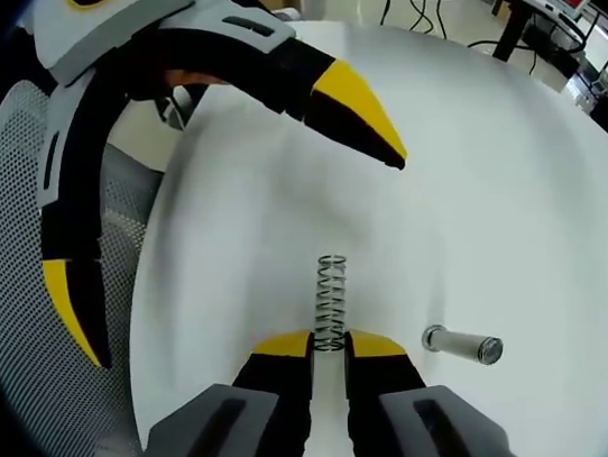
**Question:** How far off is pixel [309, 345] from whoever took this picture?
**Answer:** approximately 3.6 in

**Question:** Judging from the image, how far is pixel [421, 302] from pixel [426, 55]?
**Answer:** approximately 11.0 in

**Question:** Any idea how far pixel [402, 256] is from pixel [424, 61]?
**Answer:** approximately 9.2 in

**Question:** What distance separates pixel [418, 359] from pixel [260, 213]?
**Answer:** approximately 5.2 in

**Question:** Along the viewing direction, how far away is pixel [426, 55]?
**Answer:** approximately 8.0 in

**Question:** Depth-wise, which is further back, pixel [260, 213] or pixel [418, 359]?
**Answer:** pixel [260, 213]

